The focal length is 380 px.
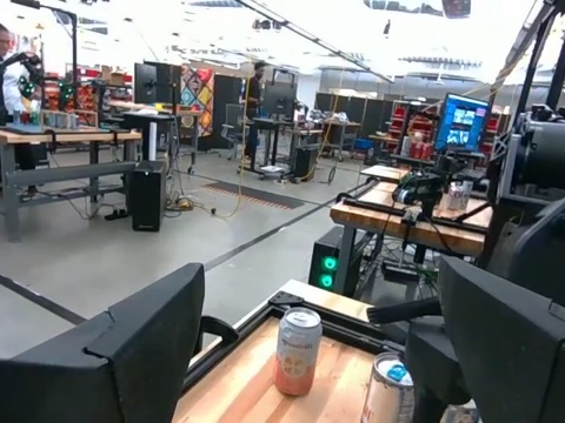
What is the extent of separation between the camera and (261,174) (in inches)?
253.38

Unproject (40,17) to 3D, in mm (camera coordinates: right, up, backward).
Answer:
(-2605, 2097, -4043)

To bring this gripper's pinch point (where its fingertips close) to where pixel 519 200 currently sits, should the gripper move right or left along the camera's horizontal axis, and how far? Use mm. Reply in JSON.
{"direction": "right", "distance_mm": 147}

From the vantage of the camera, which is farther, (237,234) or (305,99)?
(305,99)

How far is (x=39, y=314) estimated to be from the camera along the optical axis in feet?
7.021

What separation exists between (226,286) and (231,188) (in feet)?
9.918

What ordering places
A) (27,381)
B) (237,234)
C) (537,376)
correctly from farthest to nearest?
(237,234), (537,376), (27,381)

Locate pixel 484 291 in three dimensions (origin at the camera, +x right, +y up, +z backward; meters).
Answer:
(0.043, -0.017, -0.082)

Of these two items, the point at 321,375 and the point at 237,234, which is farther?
the point at 237,234

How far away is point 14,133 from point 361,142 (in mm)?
4664

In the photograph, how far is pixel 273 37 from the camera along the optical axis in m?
5.892

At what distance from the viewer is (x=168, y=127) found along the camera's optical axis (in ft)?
15.433

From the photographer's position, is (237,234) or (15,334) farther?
(237,234)

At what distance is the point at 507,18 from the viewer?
496.7 cm

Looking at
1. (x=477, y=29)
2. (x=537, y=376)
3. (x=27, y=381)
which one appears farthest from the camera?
(x=477, y=29)

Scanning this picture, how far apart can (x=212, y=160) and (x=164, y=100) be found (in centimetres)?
206.3

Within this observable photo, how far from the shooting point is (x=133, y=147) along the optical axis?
386.4 cm

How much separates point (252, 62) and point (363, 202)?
186.62 inches

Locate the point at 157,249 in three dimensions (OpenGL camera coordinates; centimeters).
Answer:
(-107.8, -33.0, -325.7)

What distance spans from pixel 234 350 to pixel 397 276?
94.52 inches

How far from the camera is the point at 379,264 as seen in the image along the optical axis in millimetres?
2984

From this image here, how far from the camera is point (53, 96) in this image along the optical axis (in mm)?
3741

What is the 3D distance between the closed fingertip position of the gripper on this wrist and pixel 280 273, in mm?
3054

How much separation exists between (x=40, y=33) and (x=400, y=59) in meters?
4.566

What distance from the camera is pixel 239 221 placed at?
4296 mm

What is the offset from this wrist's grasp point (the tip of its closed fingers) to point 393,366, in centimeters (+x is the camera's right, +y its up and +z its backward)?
(11.0, -14.5, -29.5)

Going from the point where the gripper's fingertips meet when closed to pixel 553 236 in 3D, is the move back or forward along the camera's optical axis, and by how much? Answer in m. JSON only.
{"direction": "forward", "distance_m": 0.091}
